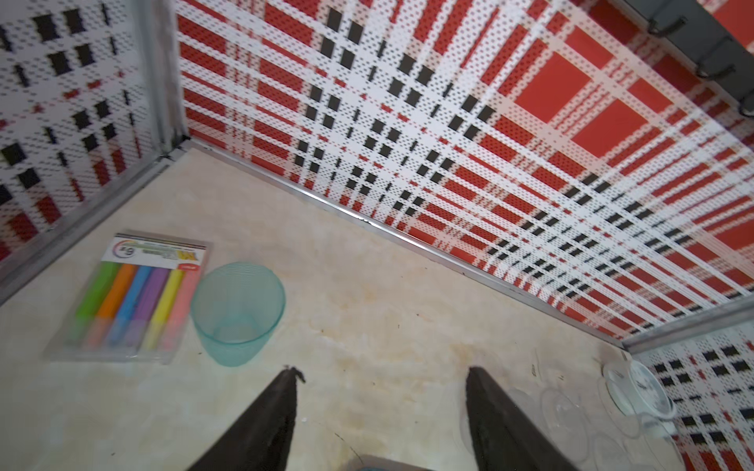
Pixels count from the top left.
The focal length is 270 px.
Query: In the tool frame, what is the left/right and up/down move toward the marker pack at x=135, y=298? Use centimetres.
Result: left 27.8, down 11.0
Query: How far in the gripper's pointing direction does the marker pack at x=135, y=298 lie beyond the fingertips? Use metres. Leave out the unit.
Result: 0.174
